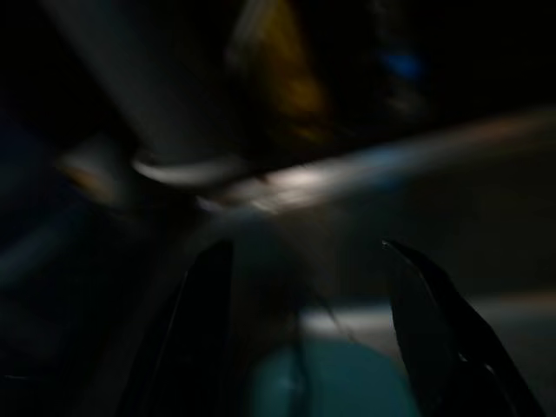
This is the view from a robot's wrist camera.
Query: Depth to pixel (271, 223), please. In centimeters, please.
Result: Pixel (271, 223) sits about 37.0 centimeters away.
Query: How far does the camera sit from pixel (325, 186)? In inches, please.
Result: The camera is 13.4 inches from pixel (325, 186).
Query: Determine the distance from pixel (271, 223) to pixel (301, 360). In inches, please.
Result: About 5.5 inches, straight-line.
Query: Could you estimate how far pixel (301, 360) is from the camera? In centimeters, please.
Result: The depth is 35.1 centimeters.
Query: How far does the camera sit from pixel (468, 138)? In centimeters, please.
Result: Pixel (468, 138) sits about 28.5 centimeters away.
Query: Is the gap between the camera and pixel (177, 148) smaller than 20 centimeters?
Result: no
